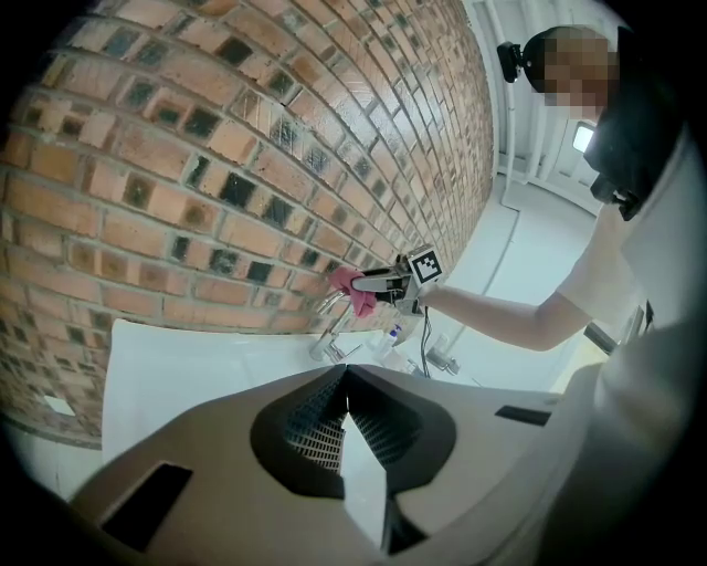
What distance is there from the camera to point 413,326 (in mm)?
1528

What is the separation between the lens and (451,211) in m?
0.790

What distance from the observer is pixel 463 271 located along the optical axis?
4.741 feet

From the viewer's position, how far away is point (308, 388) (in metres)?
0.073

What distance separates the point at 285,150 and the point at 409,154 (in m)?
0.357

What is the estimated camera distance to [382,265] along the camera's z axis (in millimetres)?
596

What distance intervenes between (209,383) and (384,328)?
911 mm

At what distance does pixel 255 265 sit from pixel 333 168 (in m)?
0.247

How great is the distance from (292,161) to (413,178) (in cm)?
39.0

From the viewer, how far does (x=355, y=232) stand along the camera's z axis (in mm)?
427

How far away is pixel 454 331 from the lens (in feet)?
4.556

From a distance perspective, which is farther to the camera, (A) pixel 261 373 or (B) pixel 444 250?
(B) pixel 444 250

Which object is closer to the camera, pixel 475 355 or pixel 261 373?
pixel 261 373

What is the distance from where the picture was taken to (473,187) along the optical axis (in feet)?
2.866

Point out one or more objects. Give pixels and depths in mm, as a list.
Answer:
- curved chrome sink faucet (324, 345): 475 mm

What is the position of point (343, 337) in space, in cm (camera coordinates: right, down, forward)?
(-2.9, 23.6, 65.1)

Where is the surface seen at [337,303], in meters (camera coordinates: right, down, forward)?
(-0.041, 0.079, 0.538)

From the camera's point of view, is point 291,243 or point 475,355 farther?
point 475,355
